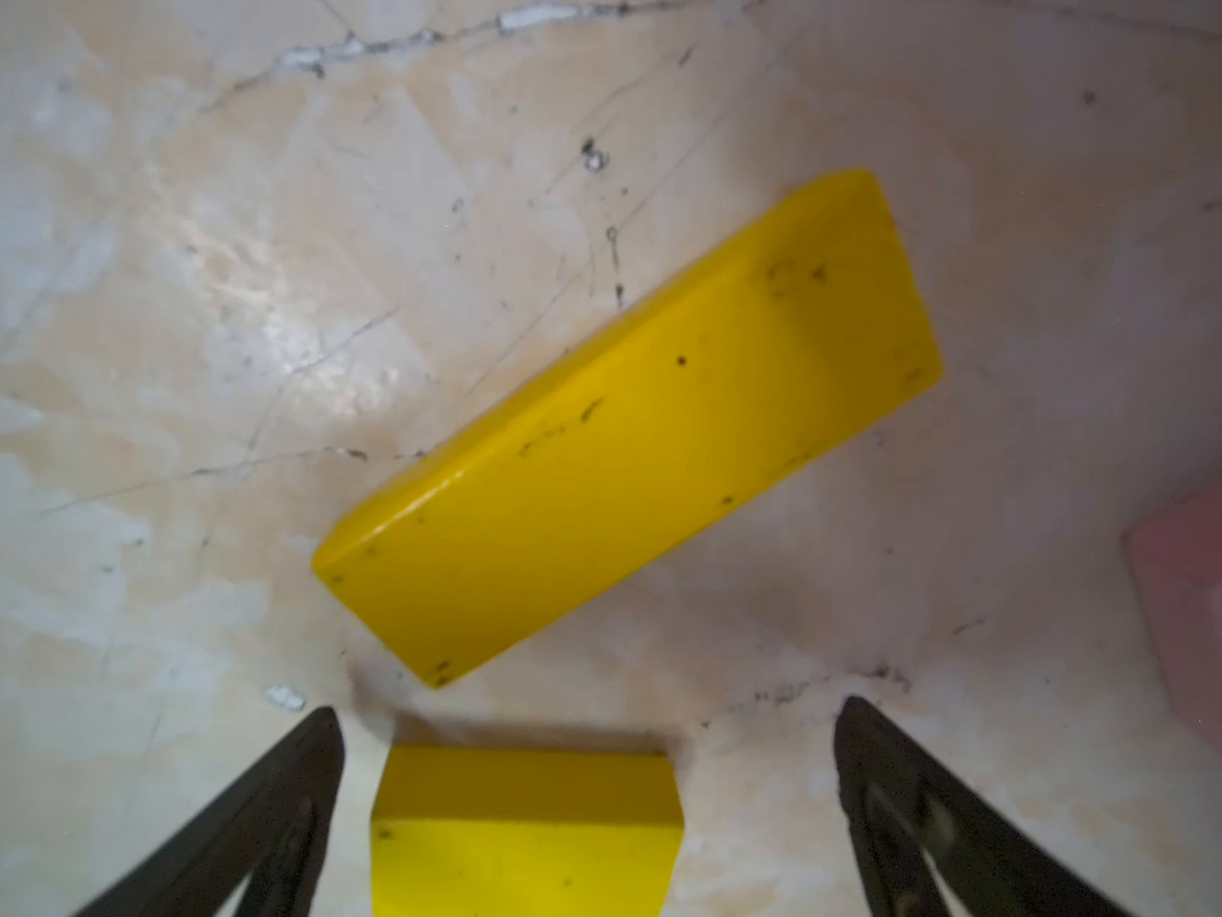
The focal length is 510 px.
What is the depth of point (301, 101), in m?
0.07
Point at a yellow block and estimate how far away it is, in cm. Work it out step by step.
Location: (777, 345)
Endpoints: (358, 615), (906, 261)
Size in the image = √((906 - 358)² + (615 - 261)²) = 652 px
Actual size ≈ 8.9 cm
Distance = focal length × actual size / size in the image = 510 × 8.9 / 652 = 7.0 cm
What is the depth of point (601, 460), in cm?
7.3
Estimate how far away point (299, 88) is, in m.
0.07
